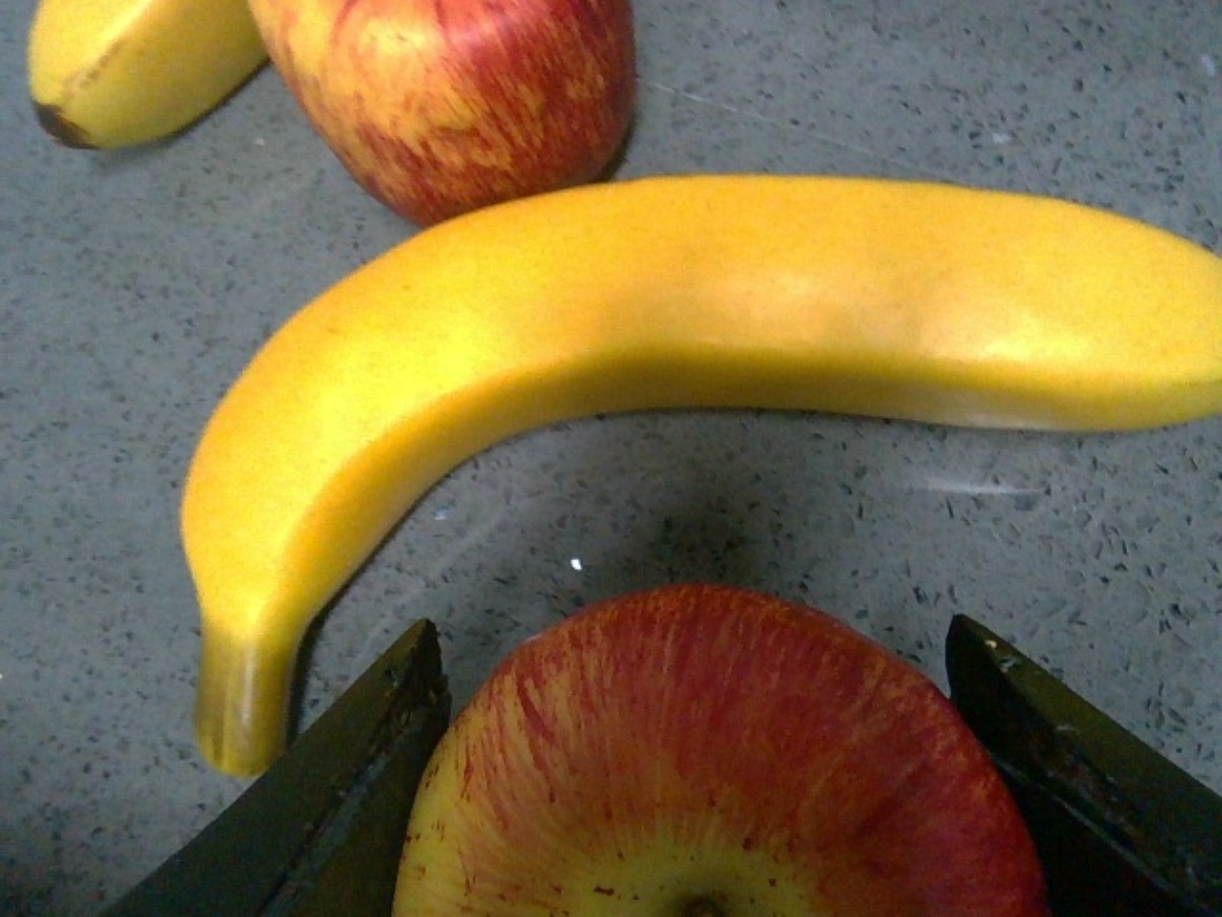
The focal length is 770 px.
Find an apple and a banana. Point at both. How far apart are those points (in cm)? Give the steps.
Apple: pixel (694, 749), depth ≈ 6.8 cm
Banana: pixel (940, 304), depth ≈ 11.3 cm
Offset in the image plane ≈ 6.5 cm
Depth offset = 11.3 − 6.8 = 4.5 cm
Distance = √(offset in the image plane² + depth offset²) = √(6.5² + 4.5²) = 7.9 cm
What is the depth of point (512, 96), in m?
0.13
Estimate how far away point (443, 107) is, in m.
0.12
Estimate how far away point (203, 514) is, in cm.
13.6
